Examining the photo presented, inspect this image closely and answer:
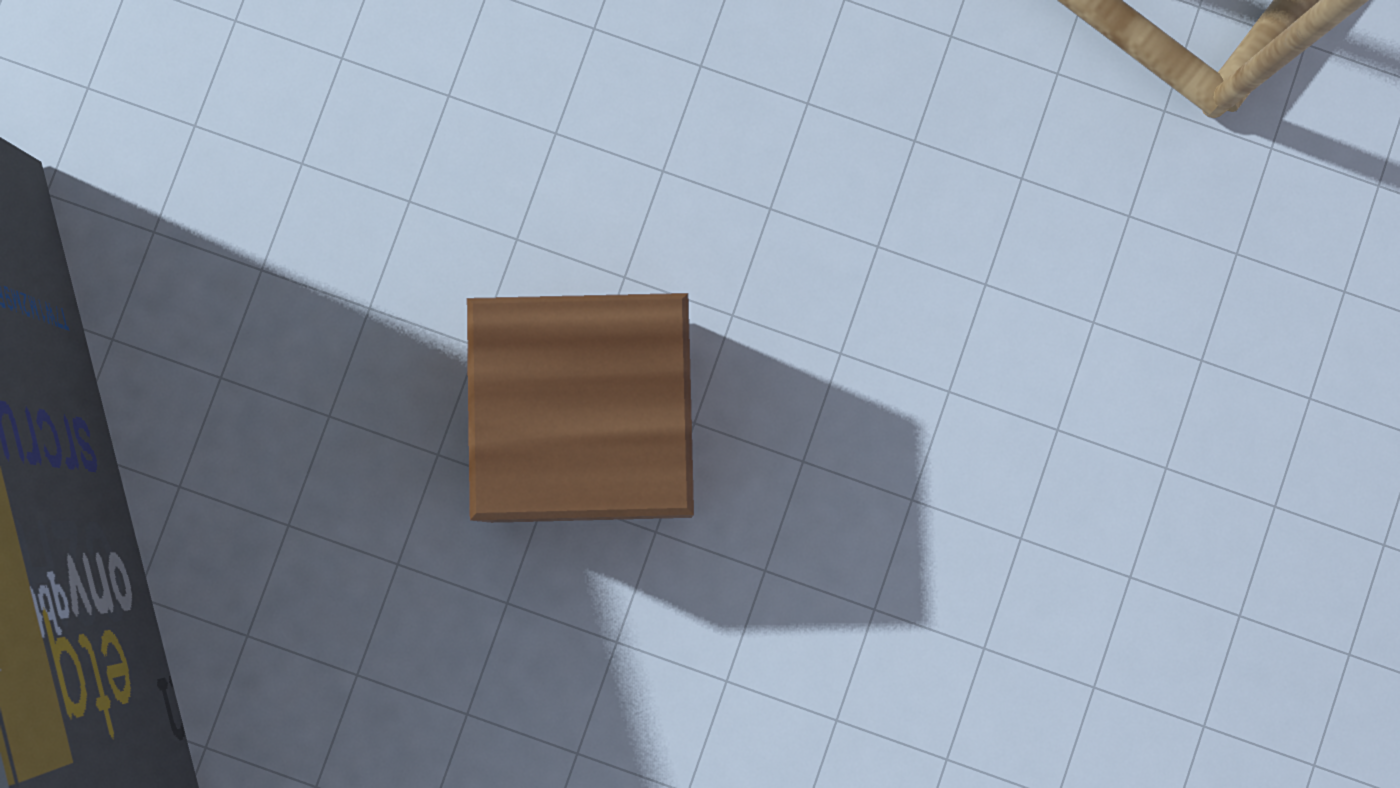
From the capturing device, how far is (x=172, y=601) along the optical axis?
0.25 meters

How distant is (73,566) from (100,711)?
0.02 meters

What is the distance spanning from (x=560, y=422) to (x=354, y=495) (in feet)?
0.14

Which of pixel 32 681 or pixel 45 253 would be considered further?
pixel 45 253

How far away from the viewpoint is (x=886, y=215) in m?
0.26

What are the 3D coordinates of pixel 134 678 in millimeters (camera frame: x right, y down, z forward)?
(-75, 37, 232)

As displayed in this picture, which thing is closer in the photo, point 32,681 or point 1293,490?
point 32,681

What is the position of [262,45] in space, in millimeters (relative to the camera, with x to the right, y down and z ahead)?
(-64, -51, 257)

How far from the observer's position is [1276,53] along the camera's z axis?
0.744 feet

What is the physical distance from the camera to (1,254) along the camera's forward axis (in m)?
0.23

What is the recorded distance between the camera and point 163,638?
249 mm

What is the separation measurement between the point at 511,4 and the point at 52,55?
0.07m

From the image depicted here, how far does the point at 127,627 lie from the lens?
23.5cm

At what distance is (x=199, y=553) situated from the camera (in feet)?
0.82

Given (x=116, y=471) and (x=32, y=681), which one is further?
(x=116, y=471)

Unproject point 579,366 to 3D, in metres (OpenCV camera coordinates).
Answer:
(-0.015, -0.004, 0.225)

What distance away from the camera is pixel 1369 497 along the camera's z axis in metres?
0.25

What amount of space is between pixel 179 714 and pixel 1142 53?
16.6 centimetres

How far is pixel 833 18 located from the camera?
258 millimetres

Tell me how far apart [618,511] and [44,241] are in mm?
91
